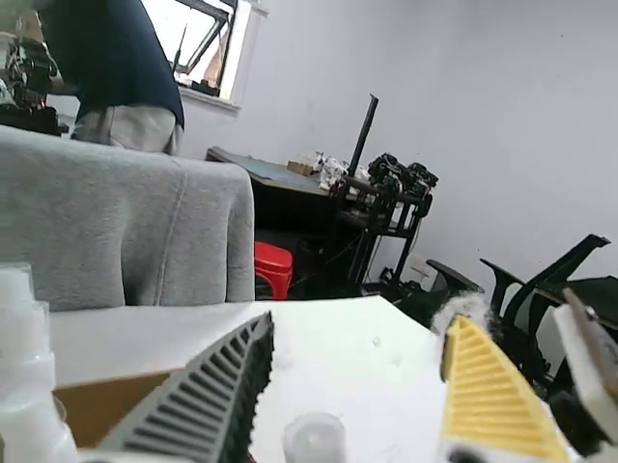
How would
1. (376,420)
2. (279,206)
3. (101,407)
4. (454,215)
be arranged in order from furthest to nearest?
(454,215)
(279,206)
(376,420)
(101,407)

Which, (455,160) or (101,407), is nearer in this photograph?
(101,407)

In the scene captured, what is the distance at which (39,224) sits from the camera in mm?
422

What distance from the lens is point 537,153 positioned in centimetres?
189.8

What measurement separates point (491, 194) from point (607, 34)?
770 mm

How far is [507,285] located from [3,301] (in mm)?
1438

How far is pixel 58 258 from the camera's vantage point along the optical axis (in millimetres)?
443

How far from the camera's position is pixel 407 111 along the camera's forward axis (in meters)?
2.415

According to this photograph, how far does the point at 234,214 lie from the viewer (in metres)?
0.546

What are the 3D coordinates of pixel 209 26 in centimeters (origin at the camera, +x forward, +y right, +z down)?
(176.0, -41.0, -82.6)

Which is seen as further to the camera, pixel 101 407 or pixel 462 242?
pixel 462 242

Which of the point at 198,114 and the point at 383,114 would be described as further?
the point at 383,114

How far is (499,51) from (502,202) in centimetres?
72.0

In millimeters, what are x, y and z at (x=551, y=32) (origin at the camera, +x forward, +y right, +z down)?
(1887, 1043, -864)

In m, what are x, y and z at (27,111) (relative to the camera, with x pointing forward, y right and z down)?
(0.766, -0.497, -0.211)

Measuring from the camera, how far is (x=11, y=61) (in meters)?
0.734

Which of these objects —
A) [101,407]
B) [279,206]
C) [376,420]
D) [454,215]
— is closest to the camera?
[101,407]

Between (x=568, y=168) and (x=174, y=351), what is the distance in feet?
6.020

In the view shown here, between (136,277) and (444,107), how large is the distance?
2.106 meters

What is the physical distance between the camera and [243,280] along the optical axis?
0.581 meters

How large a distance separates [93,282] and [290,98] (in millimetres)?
1717

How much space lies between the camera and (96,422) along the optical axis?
31.8cm

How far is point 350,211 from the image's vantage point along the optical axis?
5.791ft
